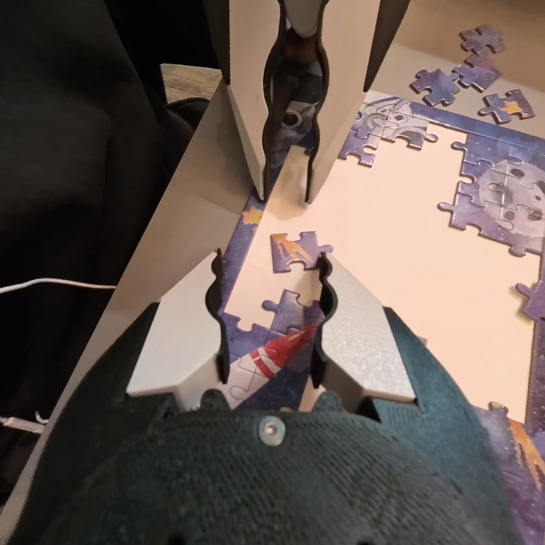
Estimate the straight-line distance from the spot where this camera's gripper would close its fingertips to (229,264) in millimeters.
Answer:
31

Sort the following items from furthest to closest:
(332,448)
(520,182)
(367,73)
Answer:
(520,182) > (367,73) > (332,448)

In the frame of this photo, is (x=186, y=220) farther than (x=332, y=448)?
Yes

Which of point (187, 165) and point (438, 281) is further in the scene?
point (187, 165)

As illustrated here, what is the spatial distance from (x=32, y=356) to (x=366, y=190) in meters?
0.25

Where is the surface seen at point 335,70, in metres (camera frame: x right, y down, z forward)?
(0.031, -0.101, 0.115)

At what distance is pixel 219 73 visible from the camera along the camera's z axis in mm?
1093

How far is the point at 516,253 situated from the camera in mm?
156

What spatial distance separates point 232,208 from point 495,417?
207 millimetres

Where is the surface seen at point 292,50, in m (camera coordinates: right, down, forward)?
(0.014, -0.158, 0.162)

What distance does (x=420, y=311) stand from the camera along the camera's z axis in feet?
0.48

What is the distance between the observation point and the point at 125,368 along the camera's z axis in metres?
0.07

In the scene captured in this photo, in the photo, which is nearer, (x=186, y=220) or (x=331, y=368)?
(x=331, y=368)

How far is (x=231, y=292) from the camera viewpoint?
0.15 metres

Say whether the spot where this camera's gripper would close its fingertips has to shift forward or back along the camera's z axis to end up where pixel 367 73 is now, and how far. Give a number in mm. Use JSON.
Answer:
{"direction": "back", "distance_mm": 39}

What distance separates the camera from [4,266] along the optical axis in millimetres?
112

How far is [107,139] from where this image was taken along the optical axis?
0.515 ft

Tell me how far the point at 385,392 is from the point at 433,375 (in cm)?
1.6

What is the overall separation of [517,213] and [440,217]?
0.06 metres

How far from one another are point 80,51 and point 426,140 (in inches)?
9.82

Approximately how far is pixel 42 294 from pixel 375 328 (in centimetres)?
18.1

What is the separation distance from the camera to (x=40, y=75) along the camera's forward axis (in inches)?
5.17

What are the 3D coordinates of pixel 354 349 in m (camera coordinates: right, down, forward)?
(0.026, 0.025, 0.072)

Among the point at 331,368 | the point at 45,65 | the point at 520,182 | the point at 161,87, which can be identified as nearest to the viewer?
the point at 331,368

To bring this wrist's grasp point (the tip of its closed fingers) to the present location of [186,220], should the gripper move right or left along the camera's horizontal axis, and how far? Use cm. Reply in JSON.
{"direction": "left", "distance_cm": 6.0}

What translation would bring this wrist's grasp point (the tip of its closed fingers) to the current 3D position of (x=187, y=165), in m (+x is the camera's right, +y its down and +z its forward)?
(-0.064, -0.066, 0.020)

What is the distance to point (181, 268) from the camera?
153 millimetres
